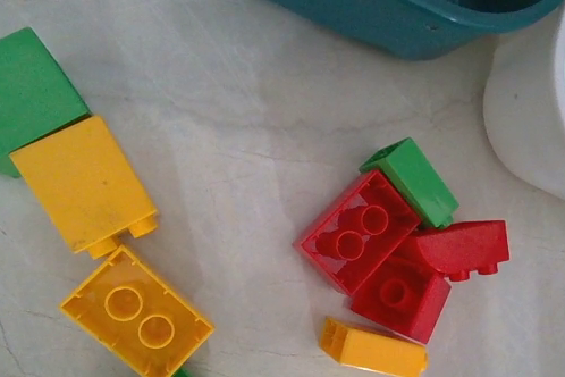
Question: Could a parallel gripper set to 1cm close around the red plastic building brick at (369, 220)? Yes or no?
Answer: No

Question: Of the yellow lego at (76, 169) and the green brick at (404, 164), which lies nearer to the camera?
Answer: The yellow lego

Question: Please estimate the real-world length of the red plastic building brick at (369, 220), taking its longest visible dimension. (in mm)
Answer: 48mm

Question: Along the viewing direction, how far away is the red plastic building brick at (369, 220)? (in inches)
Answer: 7.9in

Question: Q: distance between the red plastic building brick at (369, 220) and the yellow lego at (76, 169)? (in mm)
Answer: 116mm

